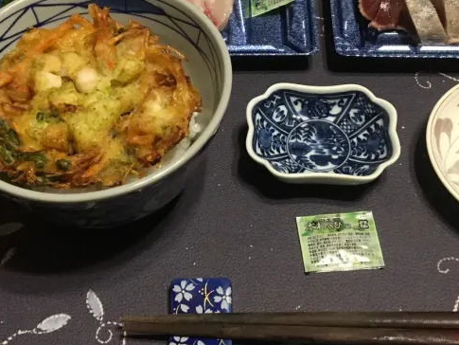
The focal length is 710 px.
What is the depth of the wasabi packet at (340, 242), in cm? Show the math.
Opposite edges: (299, 242), (380, 242)
Real size: about 5.0 cm
Apparent size = 380 - 299 = 81 px
Depth = focal length * real size / apparent size = 710 * 5.0 / 81 = 43.8 cm
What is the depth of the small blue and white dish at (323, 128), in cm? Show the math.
Opposite edges: (245, 136), (399, 138)
Real size: about 10.5 cm
Apparent size = sqrt((399 - 245)^2 + (138 - 136)^2) = 154 px
Depth = focal length * real size / apparent size = 710 * 10.5 / 154 = 48.4 cm
